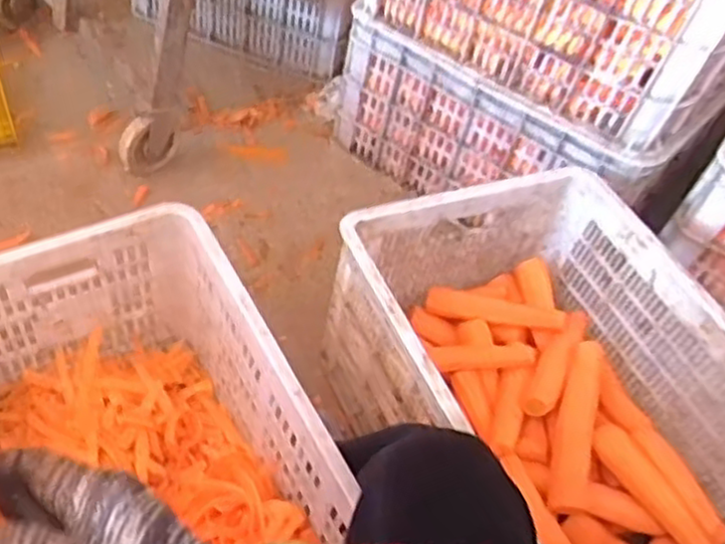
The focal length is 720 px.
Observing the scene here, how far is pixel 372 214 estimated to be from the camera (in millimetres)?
925

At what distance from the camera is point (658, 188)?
4.114ft

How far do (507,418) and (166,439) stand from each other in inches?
17.22

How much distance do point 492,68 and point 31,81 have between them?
2.983 feet

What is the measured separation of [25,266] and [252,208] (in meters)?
0.542

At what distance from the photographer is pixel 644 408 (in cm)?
99.9

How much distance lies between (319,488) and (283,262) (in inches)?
21.75

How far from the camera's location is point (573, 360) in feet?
3.242

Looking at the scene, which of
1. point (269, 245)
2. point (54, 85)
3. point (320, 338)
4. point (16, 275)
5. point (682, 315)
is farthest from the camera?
point (54, 85)

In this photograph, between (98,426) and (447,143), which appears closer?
(98,426)

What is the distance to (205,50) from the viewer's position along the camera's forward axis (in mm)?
1553

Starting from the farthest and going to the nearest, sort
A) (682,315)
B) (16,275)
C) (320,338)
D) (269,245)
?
(269,245) > (320,338) > (682,315) > (16,275)

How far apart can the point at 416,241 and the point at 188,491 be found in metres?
0.438

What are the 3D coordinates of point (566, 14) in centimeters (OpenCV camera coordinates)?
(24.2, -32.2, 102.5)

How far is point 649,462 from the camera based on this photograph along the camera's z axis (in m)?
0.937

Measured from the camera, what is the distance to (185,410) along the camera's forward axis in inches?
37.36

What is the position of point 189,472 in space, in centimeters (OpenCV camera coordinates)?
(-22.3, 25.9, 88.0)

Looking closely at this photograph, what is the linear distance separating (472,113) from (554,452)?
52.9 centimetres

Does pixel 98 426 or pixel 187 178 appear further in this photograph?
pixel 187 178

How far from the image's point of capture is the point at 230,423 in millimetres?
954

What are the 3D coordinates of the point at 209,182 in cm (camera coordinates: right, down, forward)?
(-28.6, -16.2, 130.0)

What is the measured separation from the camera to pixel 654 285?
0.960 m

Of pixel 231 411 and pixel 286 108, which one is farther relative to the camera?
pixel 286 108
